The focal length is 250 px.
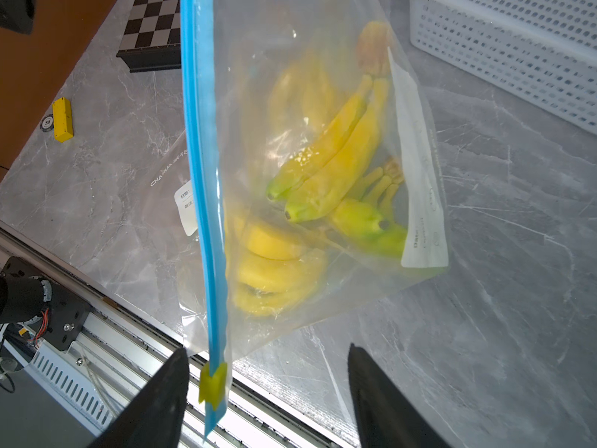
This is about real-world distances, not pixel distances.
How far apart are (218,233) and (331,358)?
27.4 cm

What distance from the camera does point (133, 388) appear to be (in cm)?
32.8

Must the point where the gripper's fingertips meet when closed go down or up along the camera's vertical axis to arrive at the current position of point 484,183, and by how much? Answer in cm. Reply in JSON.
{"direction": "up", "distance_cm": 9.8}

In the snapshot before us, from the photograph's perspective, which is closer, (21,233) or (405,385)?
(405,385)

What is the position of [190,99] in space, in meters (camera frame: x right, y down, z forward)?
(-0.042, -0.045, 0.092)

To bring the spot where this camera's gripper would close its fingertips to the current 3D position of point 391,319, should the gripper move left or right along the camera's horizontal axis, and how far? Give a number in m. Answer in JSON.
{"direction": "right", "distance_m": 0.122}

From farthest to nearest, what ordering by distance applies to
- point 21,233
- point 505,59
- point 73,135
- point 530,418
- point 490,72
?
point 73,135, point 21,233, point 490,72, point 505,59, point 530,418

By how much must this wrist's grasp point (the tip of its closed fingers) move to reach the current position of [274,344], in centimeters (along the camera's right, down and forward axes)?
(-2.3, 9.7, 23.2)

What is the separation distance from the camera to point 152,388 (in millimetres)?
69

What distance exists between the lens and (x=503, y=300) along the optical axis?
12.60 inches

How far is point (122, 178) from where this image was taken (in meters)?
0.415

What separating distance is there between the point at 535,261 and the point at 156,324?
0.493m

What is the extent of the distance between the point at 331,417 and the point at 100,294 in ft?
1.230

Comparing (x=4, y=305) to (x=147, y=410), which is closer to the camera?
(x=147, y=410)

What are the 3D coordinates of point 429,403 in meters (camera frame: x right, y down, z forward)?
(0.143, 0.185, 0.301)

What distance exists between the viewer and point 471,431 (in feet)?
0.959

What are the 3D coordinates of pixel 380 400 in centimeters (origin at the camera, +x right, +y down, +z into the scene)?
(2.2, 4.6, 7.4)

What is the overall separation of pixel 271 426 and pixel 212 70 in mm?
359

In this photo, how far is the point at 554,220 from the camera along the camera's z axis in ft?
1.106

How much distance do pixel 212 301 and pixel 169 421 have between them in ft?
0.126

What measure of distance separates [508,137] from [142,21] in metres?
0.651

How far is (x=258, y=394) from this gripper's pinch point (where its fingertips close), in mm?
272

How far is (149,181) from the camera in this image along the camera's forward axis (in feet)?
1.332

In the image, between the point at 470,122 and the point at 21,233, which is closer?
the point at 470,122

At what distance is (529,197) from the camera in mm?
346

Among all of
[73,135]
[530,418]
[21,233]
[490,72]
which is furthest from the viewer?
[73,135]

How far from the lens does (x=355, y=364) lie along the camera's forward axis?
0.092 metres
